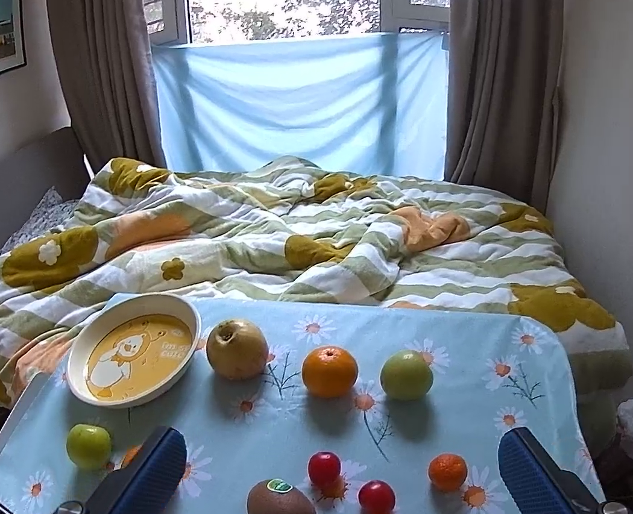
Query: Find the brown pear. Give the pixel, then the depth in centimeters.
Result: <237, 349>, 38.2 cm
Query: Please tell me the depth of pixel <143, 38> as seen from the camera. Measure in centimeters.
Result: roughly 126.3 cm
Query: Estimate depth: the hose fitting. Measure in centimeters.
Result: no hose fitting in this image
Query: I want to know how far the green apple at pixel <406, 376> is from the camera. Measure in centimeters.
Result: roughly 34.7 cm
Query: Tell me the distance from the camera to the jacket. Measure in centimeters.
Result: not in frame
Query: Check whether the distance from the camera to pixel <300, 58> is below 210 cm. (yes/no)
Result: yes
